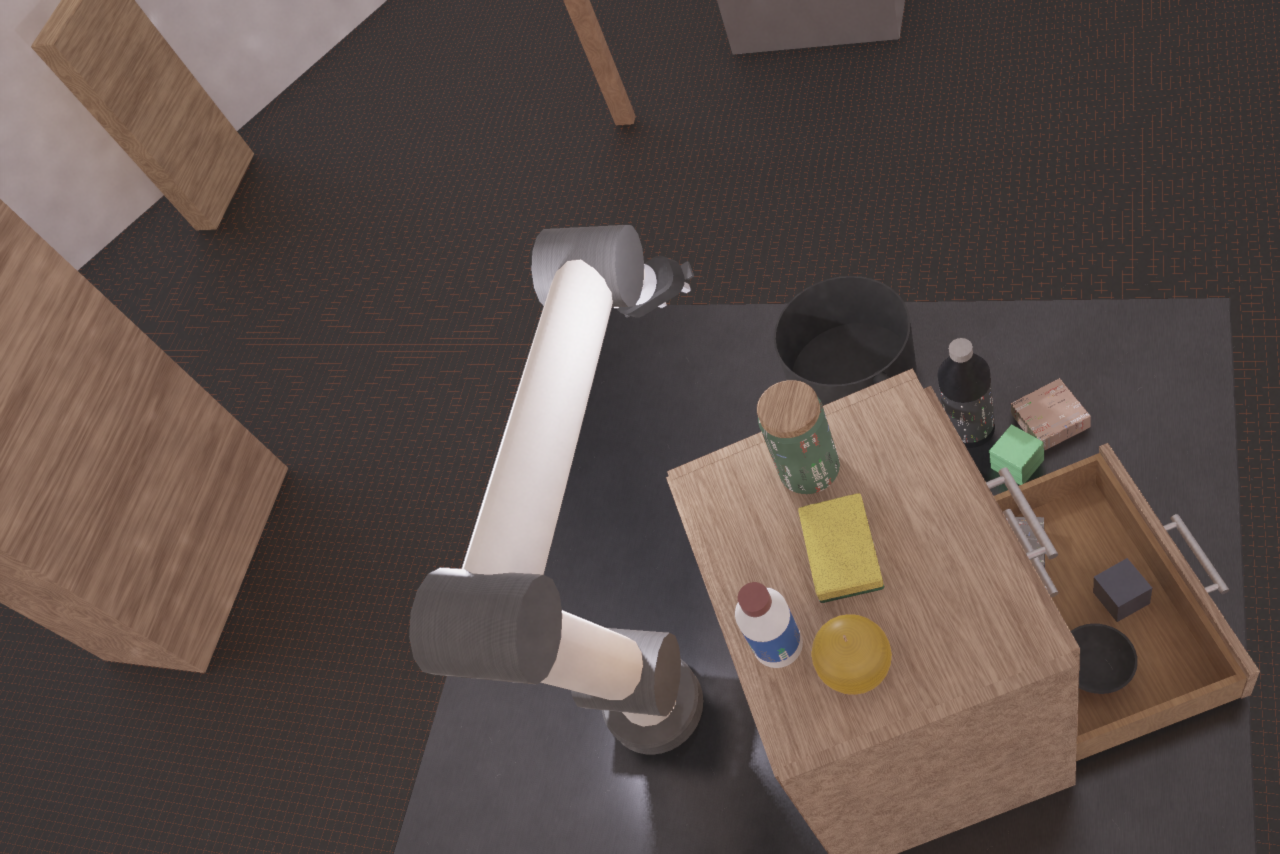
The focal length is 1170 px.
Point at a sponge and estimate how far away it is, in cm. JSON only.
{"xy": [840, 548], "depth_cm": 118.7}
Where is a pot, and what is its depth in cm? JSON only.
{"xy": [844, 336], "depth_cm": 184.1}
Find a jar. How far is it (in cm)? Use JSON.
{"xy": [798, 437], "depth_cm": 116.5}
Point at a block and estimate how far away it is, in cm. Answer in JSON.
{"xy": [1017, 454], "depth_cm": 159.4}
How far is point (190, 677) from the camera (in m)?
3.052
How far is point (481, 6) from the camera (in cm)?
427.7
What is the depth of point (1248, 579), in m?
2.396
